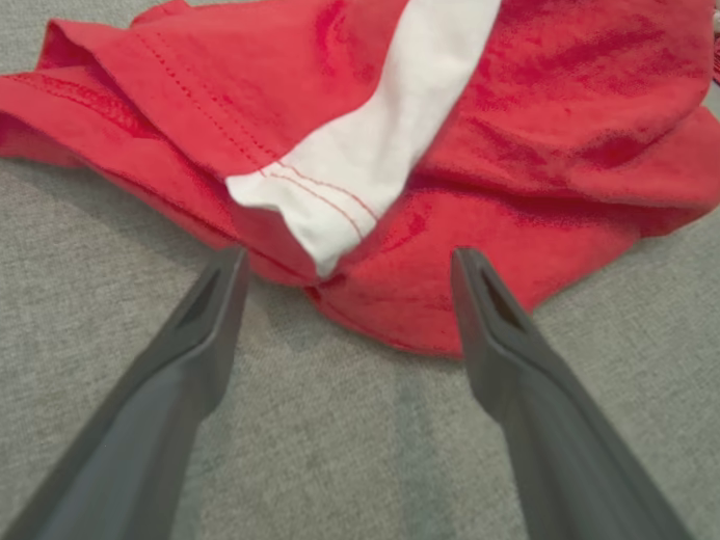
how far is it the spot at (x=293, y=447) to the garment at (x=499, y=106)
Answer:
~0.110m.
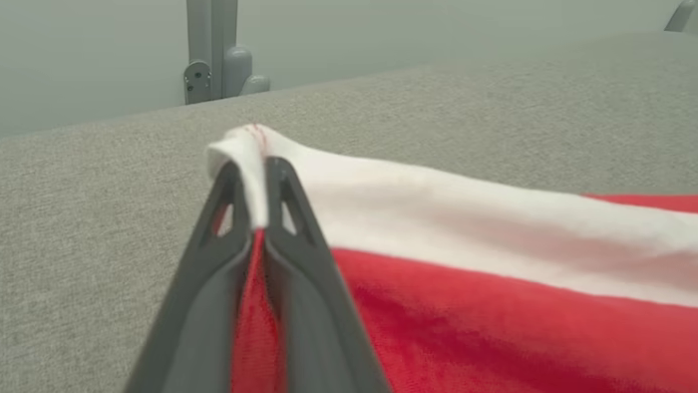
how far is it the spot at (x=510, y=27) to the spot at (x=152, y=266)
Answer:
~0.818m.
